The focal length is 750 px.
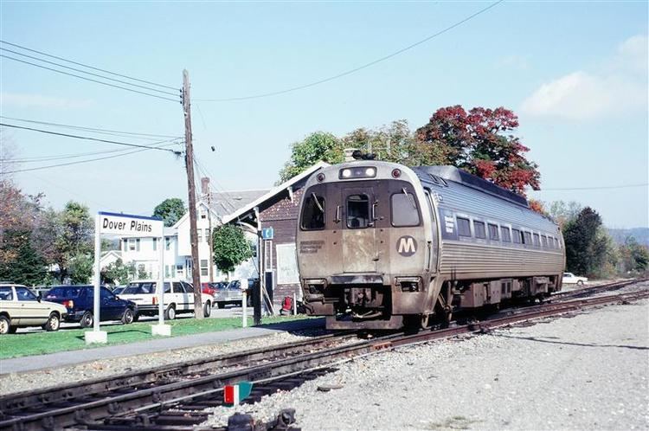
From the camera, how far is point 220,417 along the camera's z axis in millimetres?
8055

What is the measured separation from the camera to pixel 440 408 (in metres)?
8.30

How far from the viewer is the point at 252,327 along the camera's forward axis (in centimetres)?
2023

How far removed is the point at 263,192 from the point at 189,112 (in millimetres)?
47209

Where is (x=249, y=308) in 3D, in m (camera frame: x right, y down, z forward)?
(-4.05, 5.04, 40.44)

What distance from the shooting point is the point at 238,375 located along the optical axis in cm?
1047

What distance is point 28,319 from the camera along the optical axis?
22906mm

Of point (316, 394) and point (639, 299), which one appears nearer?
point (316, 394)

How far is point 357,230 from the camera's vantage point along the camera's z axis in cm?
1503

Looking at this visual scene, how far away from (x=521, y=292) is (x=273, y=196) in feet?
42.7

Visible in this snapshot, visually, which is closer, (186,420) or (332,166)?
(186,420)

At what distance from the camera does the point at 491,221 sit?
19.7 metres

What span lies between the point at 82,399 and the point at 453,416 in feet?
15.2

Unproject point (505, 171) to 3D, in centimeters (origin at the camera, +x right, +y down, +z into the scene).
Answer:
(1196, -288, 4928)

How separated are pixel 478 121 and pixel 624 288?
552 inches

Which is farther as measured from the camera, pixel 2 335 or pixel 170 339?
pixel 2 335

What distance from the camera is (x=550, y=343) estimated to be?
48.7 ft

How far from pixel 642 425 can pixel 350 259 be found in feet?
26.5

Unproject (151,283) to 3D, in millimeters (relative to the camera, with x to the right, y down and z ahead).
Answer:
(-7151, 2814, 30938)

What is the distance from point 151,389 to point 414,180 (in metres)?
7.55

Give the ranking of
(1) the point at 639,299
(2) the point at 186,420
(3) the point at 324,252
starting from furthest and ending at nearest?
(1) the point at 639,299 → (3) the point at 324,252 → (2) the point at 186,420

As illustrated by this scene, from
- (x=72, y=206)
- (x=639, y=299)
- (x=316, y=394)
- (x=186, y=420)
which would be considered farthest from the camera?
(x=72, y=206)

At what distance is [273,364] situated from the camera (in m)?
11.2
